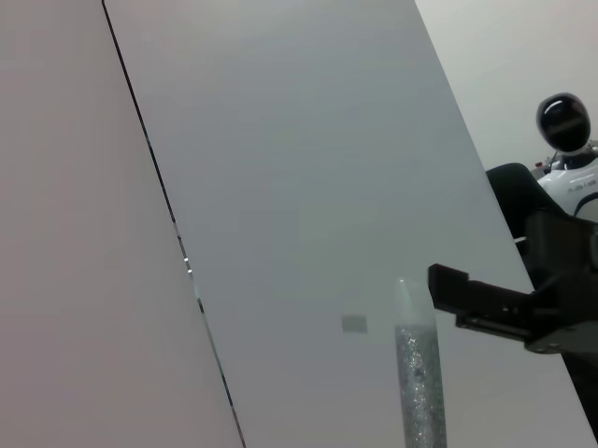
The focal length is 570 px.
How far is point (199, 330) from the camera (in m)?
0.744
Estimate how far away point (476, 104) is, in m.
2.443
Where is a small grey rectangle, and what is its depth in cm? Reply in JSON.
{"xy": [353, 324], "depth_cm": 68.4}
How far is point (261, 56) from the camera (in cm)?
73.9
